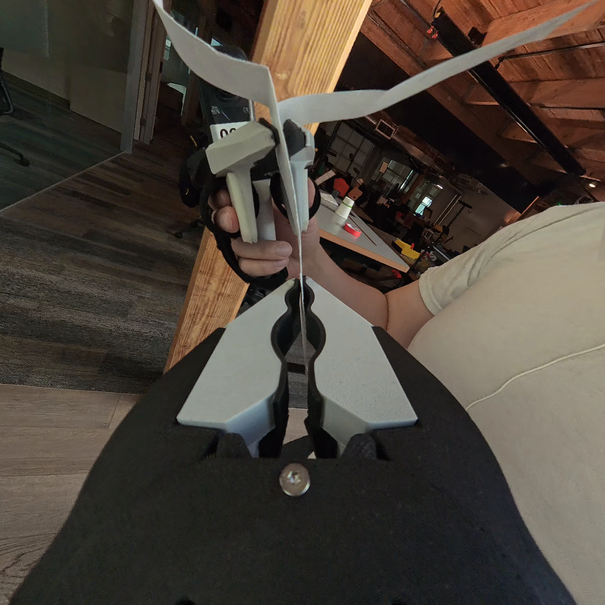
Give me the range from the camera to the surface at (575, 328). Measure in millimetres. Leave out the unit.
194

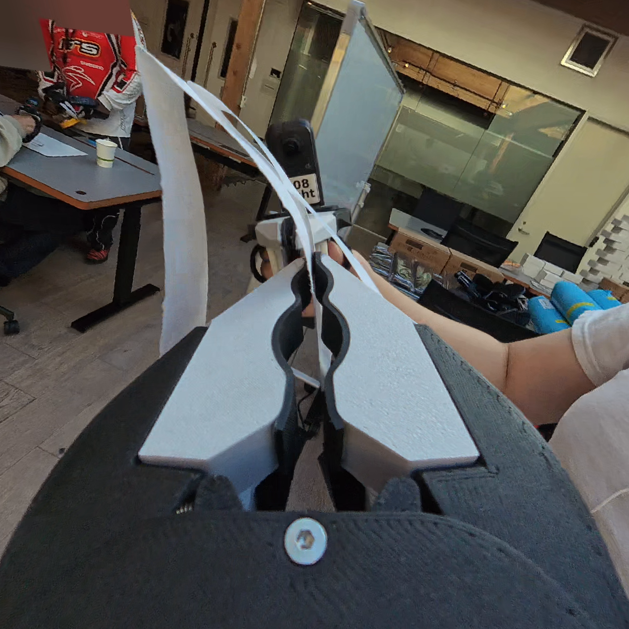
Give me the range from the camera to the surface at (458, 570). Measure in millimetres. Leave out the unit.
49

